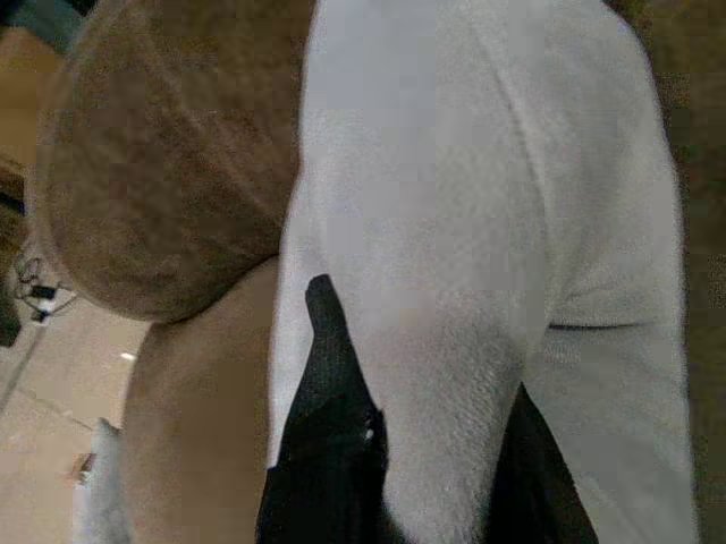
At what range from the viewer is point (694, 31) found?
0.591 ft

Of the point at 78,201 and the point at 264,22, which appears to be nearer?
the point at 264,22

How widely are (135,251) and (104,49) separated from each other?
21.8 cm

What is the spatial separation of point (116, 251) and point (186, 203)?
0.350 feet

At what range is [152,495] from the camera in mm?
540

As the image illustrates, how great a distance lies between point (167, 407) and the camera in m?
0.592

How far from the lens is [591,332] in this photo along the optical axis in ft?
0.361

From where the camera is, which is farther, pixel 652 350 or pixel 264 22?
pixel 264 22

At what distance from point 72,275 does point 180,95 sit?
10.46 inches

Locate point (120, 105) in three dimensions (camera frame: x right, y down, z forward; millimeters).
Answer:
(-247, -164, 463)

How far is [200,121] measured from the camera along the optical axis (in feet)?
1.477

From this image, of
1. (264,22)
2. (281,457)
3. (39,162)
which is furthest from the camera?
(39,162)

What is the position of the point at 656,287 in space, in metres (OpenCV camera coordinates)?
(0.069, 0.005, 0.107)

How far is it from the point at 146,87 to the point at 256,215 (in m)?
0.168

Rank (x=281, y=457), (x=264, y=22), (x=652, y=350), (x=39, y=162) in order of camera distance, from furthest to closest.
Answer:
(x=39, y=162)
(x=264, y=22)
(x=652, y=350)
(x=281, y=457)

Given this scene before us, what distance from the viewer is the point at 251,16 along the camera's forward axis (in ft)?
1.198

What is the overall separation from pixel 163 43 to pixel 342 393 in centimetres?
46.5

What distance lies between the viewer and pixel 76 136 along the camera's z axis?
0.483 metres

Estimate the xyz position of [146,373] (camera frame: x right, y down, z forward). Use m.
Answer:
(-0.309, 0.151, 0.651)

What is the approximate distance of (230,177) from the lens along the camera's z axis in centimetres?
48.5

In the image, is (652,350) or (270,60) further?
(270,60)

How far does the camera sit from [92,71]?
463mm
